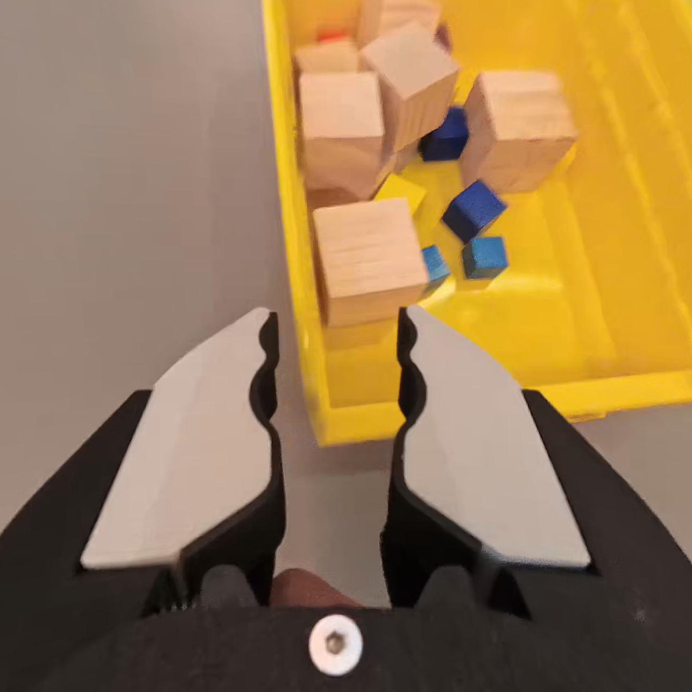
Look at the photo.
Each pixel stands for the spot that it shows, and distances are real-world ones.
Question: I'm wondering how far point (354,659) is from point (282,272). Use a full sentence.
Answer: A straight line from point (282,272) to point (354,659) would be 9.4 in long.

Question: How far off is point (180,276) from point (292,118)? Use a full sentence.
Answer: Going straight from point (292,118) to point (180,276) covers 4.6 in.

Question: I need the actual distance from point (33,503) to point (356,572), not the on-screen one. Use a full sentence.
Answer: Measured in 3D, the distance from point (33,503) to point (356,572) is 7.6 in.

